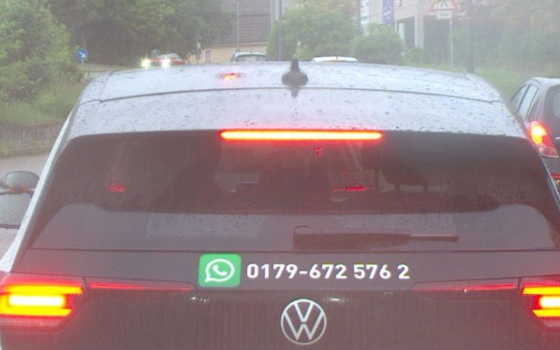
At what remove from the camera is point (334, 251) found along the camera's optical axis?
19.1 ft

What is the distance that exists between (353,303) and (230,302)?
29 centimetres

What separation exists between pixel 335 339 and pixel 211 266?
13.3 inches

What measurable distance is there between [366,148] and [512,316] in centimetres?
53

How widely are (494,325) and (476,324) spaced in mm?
58

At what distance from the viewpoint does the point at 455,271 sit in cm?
581

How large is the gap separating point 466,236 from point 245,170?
22.9 inches

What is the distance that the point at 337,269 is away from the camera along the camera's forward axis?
5830 millimetres

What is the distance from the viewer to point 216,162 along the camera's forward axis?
19.3 feet

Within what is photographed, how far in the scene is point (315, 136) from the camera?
5.76m

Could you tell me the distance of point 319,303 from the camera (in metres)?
5.80

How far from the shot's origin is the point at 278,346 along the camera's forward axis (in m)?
5.79

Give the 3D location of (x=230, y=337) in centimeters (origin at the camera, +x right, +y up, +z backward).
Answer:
(-12, -39, -582)

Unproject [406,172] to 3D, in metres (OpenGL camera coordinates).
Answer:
(0.30, 0.01, -5.83)

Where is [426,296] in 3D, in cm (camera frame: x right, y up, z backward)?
(35, -29, -583)

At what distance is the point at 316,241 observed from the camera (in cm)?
582

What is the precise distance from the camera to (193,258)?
19.0 feet

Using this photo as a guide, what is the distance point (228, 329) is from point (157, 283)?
20 cm
